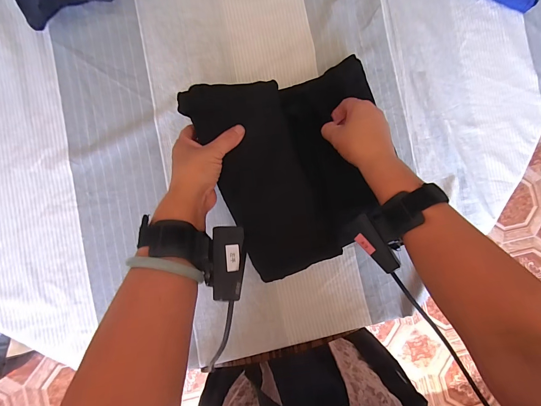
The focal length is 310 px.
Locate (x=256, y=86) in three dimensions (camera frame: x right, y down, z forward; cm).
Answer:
(-1.6, -14.3, 38.3)

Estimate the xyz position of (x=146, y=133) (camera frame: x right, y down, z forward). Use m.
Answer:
(-0.163, -0.091, 0.421)

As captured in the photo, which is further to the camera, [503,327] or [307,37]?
[307,37]

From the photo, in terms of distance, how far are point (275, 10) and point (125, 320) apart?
0.433 m

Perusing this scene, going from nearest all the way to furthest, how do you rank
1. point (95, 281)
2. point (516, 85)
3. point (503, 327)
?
point (503, 327) → point (95, 281) → point (516, 85)

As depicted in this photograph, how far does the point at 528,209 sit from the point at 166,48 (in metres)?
1.464

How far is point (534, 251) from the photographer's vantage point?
119.1cm

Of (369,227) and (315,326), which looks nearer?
(369,227)

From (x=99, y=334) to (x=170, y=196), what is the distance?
0.423ft

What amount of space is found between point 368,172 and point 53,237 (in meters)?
0.396

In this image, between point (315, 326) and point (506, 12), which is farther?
point (506, 12)

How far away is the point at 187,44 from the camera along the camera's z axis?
435 millimetres

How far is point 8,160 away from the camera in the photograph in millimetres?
414

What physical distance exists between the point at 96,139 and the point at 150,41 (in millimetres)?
152

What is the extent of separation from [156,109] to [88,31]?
0.139 meters

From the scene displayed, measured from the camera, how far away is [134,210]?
0.417 metres

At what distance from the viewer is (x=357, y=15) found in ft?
1.470

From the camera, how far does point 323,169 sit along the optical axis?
0.380m

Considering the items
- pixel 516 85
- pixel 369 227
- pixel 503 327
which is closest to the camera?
pixel 503 327

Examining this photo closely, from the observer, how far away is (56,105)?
0.422m

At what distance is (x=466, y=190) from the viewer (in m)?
0.429

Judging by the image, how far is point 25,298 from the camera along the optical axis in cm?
40.6

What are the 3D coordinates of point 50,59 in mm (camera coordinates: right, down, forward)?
(-289, -188, 426)
